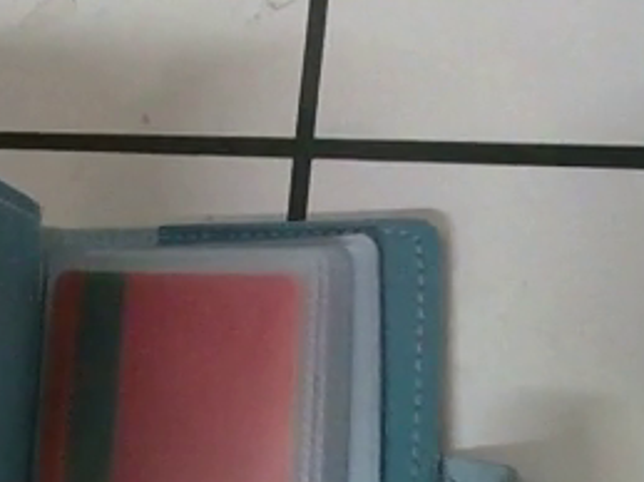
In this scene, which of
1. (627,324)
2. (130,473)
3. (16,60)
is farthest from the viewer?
(16,60)

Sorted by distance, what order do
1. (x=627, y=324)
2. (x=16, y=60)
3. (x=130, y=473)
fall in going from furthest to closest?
(x=16, y=60), (x=130, y=473), (x=627, y=324)

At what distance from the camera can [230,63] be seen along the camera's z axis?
195 mm

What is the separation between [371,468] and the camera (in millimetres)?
169

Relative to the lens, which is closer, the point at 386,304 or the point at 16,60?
the point at 386,304

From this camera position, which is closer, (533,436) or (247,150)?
(533,436)

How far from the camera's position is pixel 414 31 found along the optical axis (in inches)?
7.10

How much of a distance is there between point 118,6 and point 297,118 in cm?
5.1

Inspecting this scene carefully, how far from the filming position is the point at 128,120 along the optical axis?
203 mm

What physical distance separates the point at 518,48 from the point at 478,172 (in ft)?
0.075

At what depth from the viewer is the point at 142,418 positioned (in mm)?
185

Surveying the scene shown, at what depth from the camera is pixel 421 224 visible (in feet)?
0.575

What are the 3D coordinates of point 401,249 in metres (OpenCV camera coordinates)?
(0.014, 0.001, 0.175)

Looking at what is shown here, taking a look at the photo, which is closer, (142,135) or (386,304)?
(386,304)

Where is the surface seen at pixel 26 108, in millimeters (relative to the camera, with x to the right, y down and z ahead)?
(-65, -29, 214)

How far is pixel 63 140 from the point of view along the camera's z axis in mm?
209

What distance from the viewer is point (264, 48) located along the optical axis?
0.631 ft

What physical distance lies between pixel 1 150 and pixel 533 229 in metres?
0.119

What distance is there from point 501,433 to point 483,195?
4.1cm

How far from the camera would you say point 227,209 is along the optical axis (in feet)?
0.630

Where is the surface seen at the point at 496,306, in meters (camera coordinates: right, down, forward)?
(0.030, 0.011, 0.169)

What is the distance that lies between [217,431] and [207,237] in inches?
1.46
